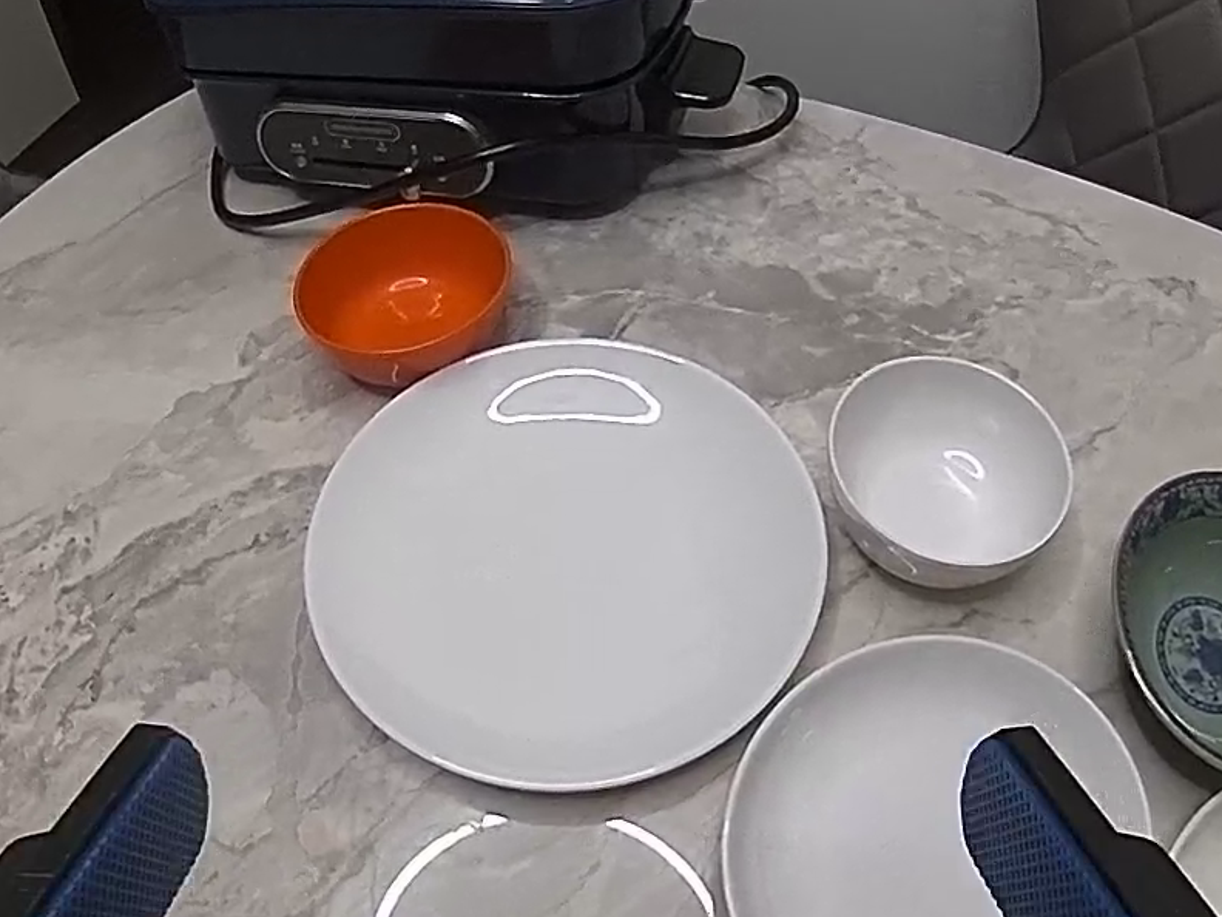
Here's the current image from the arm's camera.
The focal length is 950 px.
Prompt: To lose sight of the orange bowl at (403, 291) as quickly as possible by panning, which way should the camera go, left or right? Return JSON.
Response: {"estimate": "right"}

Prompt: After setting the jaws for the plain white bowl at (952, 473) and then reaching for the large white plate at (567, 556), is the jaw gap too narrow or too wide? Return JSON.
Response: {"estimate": "too narrow"}

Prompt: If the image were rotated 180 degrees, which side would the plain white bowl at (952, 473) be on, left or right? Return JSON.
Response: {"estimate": "left"}

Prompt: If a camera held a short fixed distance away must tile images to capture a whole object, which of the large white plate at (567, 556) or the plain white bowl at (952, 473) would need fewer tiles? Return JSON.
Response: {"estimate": "the plain white bowl"}

